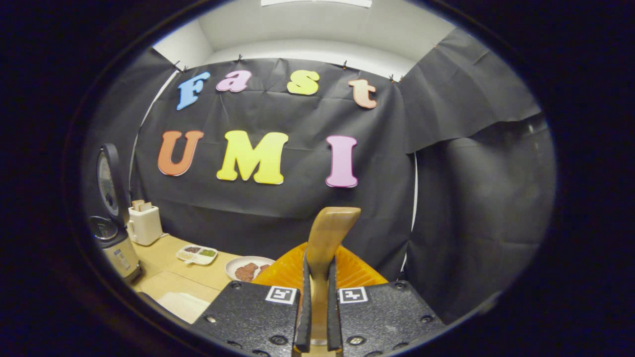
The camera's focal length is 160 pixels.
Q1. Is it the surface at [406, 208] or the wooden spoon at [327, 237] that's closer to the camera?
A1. The wooden spoon at [327, 237], by the look of it.

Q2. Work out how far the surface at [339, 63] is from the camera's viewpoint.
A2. Close to 84.5 centimeters.

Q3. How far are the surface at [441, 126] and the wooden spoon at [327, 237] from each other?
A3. roughly 78.9 centimeters

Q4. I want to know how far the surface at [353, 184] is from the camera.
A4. The camera is 77.1 centimeters from the surface at [353, 184].

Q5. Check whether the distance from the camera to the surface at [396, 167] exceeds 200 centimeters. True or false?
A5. False

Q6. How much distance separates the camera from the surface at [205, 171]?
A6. 66.4 centimeters.

